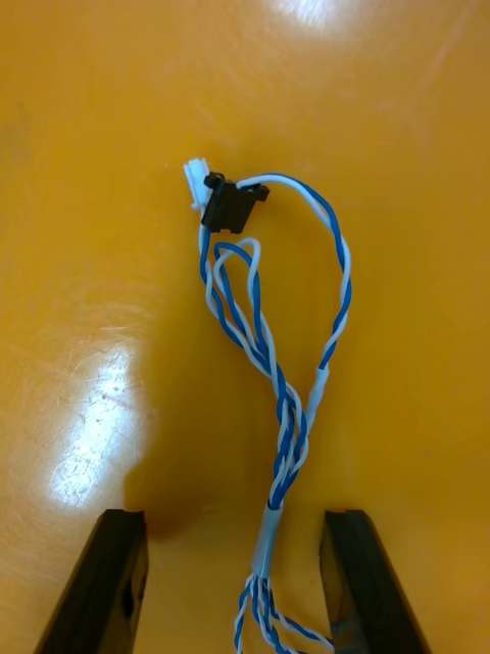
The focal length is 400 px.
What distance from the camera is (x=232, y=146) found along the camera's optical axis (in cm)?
7.9

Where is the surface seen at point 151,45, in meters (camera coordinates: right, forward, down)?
(-0.016, 0.075, -0.053)

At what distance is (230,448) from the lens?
0.321ft

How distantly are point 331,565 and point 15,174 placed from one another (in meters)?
0.11

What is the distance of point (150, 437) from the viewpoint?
99 millimetres

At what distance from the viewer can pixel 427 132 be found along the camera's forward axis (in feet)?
0.25

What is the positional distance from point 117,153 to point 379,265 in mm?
58

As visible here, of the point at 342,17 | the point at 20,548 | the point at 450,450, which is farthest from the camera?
the point at 20,548

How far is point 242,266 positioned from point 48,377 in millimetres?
54

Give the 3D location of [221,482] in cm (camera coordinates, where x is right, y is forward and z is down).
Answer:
(-0.4, 10.1, 3.9)

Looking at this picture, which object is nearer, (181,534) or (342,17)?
(342,17)

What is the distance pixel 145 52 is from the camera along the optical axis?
0.07m

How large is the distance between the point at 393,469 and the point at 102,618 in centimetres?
6.8

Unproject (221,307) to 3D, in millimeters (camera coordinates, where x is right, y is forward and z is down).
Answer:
(-3, 87, -4)

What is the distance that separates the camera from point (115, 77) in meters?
0.08

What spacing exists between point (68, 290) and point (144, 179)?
30mm

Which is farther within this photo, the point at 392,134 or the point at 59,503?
the point at 59,503

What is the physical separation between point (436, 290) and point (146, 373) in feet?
0.22

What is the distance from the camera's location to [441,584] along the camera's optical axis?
4.10 inches

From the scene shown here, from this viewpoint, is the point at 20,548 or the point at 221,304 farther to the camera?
the point at 20,548

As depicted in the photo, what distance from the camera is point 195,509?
10.4cm

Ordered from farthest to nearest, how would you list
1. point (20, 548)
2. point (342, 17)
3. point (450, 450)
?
point (20, 548) > point (450, 450) > point (342, 17)

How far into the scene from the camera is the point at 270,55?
0.07 metres
